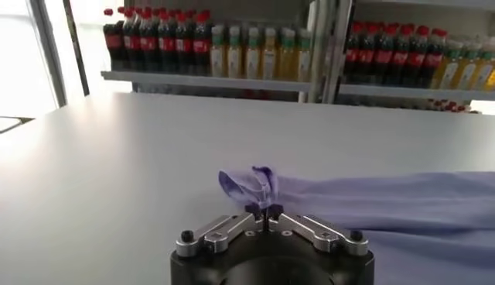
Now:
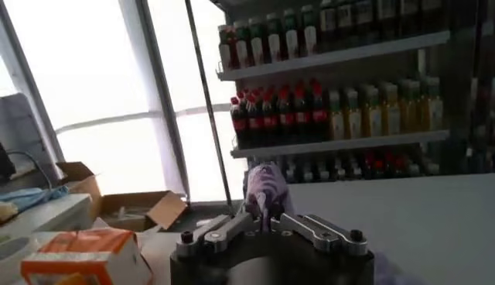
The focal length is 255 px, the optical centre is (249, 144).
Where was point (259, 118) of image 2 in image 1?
[135, 37]
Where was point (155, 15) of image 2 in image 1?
out of view
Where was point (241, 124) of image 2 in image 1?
[115, 40]
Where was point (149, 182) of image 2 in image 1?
[16, 105]
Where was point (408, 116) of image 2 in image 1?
[282, 64]
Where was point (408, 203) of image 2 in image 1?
[213, 112]
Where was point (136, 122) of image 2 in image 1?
out of view
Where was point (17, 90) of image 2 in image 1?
out of view
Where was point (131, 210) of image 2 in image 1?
out of view
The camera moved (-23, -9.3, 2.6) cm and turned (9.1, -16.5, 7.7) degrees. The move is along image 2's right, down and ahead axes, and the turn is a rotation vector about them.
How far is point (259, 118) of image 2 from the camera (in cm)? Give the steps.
Same point in image 1: (135, 37)
Lens distortion: small
With the camera's turn undone = (135, 37) rotated by (-9.1, 16.5, -7.7) degrees = (209, 98)
Shift in x = 209 - 259 = -50 px
Pixels from centre = 209 - 249 = -40 px
Depth = (focal length * move right - pixels from centre * move ahead) / shift = (255 * (-23) - (-40) * 2.6) / (-50) = (-5865 - (-104)) / (-50) = -5761 / (-50) = 115.2 cm
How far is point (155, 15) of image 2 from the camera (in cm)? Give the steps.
Same point in image 1: out of view, so can't triangulate
Depth: about 173.0 cm
